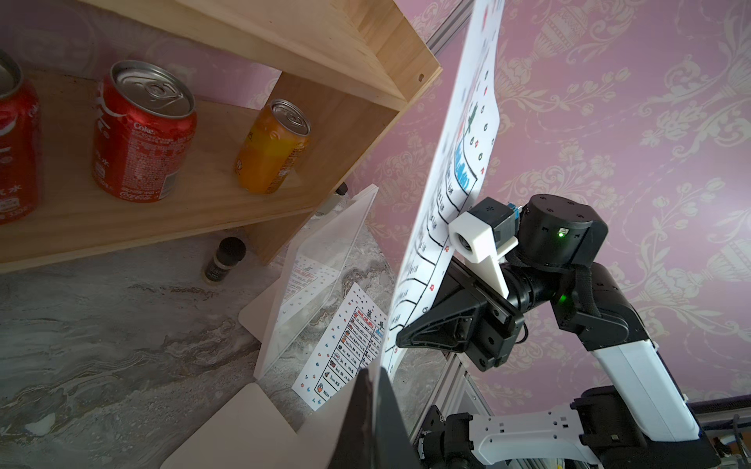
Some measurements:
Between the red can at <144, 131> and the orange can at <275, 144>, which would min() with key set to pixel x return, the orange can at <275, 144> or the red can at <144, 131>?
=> the red can
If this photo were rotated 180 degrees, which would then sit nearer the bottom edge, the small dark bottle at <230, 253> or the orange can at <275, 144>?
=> the orange can
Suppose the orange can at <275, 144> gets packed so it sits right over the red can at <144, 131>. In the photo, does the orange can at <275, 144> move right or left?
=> left
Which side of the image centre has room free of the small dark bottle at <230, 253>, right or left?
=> right
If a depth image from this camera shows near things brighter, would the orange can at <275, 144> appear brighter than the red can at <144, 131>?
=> no
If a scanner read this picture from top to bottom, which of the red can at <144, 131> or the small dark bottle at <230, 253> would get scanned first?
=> the red can
